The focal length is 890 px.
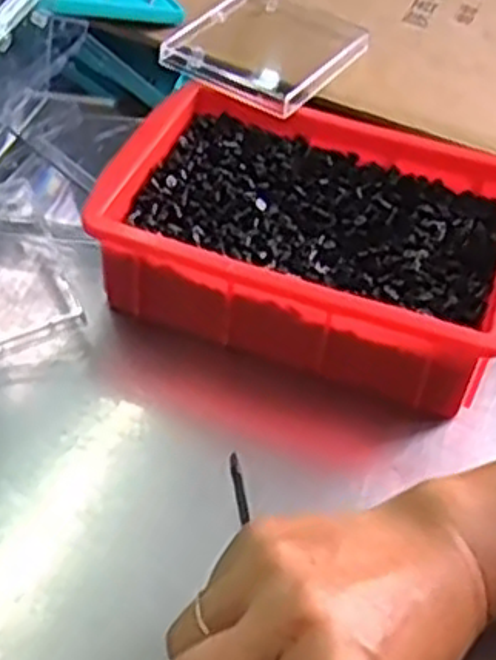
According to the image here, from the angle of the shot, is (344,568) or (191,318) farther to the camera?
(191,318)

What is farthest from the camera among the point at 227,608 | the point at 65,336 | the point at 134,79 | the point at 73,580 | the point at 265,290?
the point at 134,79

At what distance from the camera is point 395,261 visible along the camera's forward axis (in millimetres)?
437

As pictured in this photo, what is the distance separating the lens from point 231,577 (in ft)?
0.97

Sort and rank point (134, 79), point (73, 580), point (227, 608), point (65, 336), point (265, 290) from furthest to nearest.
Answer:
point (134, 79)
point (65, 336)
point (265, 290)
point (73, 580)
point (227, 608)

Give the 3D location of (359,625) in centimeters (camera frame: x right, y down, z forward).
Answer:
(3.4, 9.0, 27.6)

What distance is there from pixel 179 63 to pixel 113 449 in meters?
0.22

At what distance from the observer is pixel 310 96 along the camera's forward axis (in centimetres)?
49.4

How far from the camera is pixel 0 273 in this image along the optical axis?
0.47 meters

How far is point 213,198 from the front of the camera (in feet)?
1.47

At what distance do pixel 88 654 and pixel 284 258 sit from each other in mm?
200

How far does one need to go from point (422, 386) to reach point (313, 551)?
141 mm

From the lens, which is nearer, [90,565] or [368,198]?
[90,565]

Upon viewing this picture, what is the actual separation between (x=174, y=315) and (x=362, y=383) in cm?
9.7

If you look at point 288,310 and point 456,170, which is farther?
point 456,170

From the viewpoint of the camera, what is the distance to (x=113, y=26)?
20.16 inches

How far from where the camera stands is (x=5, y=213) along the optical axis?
1.557ft

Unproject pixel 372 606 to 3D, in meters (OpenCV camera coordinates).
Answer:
(0.039, 0.087, 0.287)

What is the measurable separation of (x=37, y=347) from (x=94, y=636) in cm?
15.0

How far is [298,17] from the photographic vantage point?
0.53m

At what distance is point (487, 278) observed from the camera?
1.426ft

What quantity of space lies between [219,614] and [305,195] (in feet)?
0.79

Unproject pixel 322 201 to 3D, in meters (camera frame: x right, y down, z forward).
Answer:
(0.039, -0.067, 0.462)
